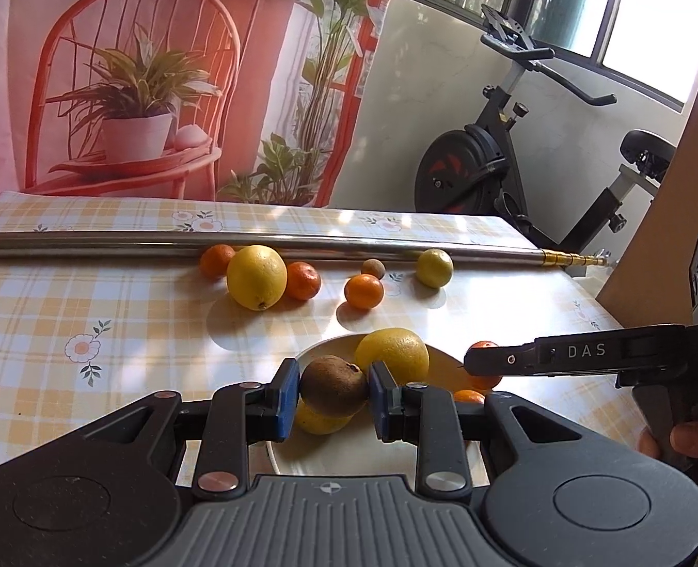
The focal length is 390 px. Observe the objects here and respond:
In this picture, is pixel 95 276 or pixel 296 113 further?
pixel 296 113

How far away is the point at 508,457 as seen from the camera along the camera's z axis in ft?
0.232

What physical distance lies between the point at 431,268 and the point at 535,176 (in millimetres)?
1183

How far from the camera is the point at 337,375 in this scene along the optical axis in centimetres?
13.4

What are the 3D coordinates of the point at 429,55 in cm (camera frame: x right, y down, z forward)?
(34.4, -93.8, 137.4)

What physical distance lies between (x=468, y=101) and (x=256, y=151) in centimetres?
114.0

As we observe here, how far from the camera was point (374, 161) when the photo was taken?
160.8 cm

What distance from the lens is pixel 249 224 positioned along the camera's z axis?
1.552ft

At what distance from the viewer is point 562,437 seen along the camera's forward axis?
2.91 inches

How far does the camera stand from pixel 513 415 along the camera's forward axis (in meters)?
0.083

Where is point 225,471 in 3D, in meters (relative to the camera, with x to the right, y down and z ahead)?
(-0.023, 0.035, 0.063)

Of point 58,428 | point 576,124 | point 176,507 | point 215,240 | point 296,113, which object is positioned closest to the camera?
point 176,507

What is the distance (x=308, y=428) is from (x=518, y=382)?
0.234 metres

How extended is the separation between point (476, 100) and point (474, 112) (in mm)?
60

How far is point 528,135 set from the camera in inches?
53.34

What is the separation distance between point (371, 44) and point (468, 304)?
86.3 cm

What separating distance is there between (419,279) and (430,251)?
0.036 meters

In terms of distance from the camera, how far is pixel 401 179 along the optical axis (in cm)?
170.3

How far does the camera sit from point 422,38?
4.332 feet

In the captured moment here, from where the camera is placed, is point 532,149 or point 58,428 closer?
point 58,428

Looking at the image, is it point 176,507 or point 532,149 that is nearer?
point 176,507

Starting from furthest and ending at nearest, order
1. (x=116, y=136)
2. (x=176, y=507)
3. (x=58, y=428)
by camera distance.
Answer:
1. (x=116, y=136)
2. (x=58, y=428)
3. (x=176, y=507)

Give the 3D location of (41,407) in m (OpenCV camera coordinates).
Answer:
(-0.215, 0.089, 0.197)
